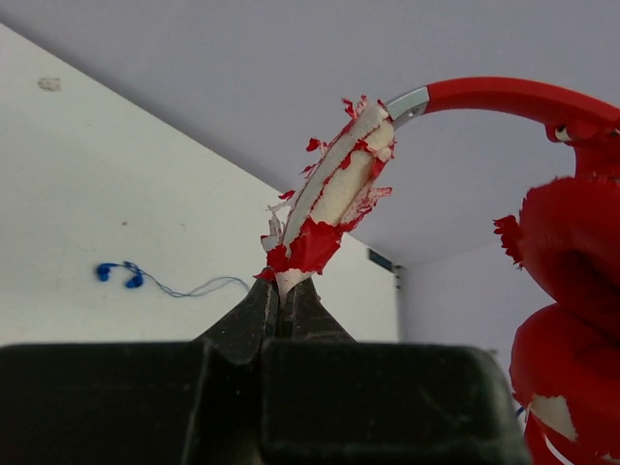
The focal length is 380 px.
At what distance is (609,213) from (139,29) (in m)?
0.570

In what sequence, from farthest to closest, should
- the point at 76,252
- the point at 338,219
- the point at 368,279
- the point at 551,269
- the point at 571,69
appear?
the point at 368,279
the point at 571,69
the point at 76,252
the point at 551,269
the point at 338,219

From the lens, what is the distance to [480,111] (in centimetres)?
59.0

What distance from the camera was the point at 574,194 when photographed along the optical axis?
138 millimetres

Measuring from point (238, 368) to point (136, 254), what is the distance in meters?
0.536

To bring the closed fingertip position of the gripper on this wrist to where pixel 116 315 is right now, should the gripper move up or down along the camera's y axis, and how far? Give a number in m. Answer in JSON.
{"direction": "down", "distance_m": 0.086}

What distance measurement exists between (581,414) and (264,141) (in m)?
0.612

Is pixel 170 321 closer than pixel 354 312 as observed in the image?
Yes

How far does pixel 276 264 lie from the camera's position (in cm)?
12.5

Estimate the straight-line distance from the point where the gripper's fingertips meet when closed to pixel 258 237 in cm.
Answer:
56.3

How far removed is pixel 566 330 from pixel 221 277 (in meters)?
0.528

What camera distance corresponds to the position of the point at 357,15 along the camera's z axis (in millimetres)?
474

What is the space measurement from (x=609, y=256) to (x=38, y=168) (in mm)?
573

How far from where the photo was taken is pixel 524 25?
1.550 ft

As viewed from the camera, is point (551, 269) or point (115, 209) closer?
point (551, 269)

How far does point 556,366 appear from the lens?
0.477ft

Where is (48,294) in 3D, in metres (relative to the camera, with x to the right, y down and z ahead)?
(-0.299, 0.068, 0.443)

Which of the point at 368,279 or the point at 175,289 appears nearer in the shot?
the point at 175,289

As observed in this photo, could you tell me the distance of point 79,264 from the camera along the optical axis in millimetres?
477

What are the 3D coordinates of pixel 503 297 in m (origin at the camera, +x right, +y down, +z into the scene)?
(0.451, 0.139, 0.850)

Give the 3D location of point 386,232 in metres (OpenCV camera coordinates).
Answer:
(0.200, -0.008, 0.914)

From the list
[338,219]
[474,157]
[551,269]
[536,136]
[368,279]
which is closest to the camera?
[338,219]

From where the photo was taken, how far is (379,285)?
93.7 cm

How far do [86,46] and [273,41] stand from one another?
27.0 centimetres

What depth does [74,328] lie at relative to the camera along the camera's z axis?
450mm

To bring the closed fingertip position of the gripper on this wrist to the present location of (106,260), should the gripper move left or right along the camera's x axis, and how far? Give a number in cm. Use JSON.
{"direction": "left", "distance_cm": 25.6}

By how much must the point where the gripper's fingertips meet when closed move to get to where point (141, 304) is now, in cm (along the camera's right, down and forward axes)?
(-21.4, 7.7, 36.6)
